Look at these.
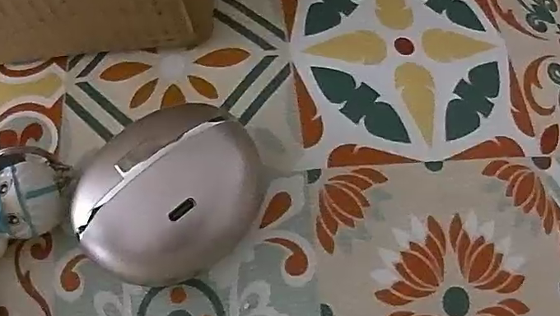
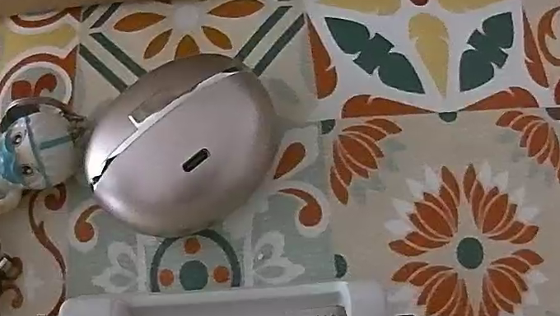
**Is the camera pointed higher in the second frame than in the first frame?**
No

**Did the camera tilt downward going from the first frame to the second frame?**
Yes

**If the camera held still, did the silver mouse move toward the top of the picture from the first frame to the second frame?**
Yes

